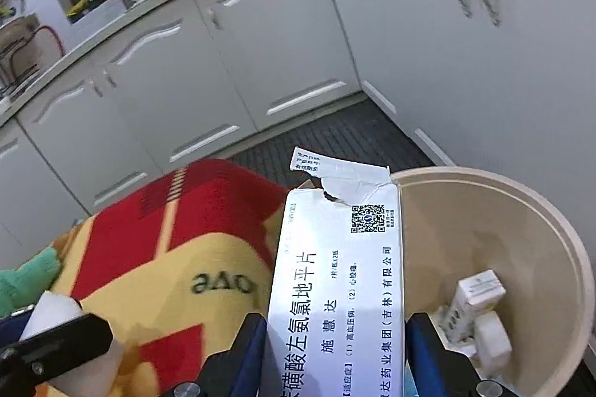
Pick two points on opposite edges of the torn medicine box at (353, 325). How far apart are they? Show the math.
Real size ≈ 4.5 cm
Opposite edges: (267, 316), (403, 331)
Apparent size = √((403 − 267)² + (331 − 316)²) = 137 px
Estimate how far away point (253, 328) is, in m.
0.11
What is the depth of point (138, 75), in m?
1.09
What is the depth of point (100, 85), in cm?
106.4
